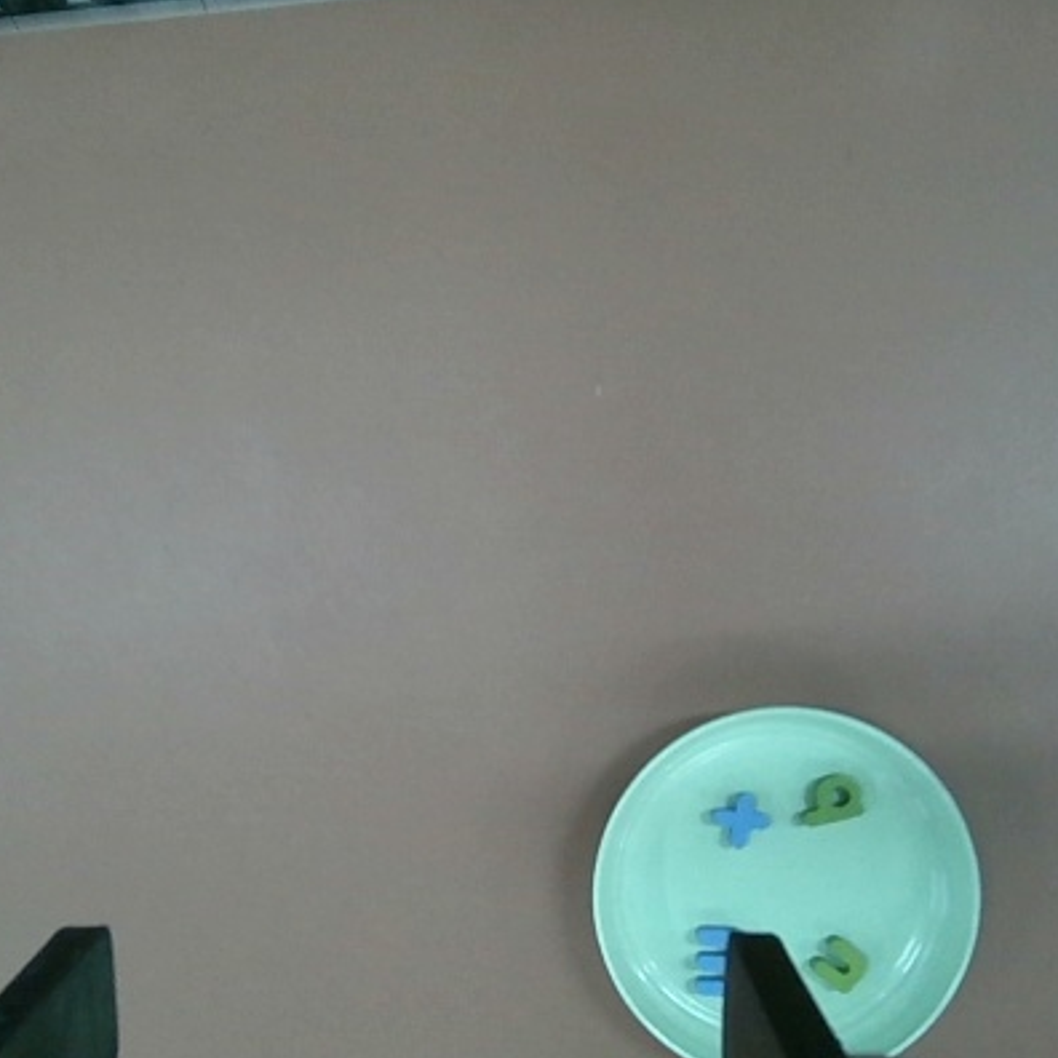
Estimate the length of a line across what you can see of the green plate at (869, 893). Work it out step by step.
Real size ≈ 20.0 cm
Opposite edges: (593, 902), (976, 868)
Apparent size = sqrt((976 - 593)^2 + (902 - 868)^2) = 385 px
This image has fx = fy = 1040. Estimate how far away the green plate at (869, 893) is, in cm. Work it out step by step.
Distance from the camera = focal length * real size / apparent size = 1040 * 20.0 / 385 = 54.0 cm
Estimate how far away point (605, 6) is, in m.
0.579
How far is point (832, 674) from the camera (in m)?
0.567
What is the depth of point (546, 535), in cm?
57.6
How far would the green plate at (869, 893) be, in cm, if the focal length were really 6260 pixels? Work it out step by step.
Distance from the camera = focal length * real size / apparent size = 6260 * 20.0 / 385 = 325.2 cm
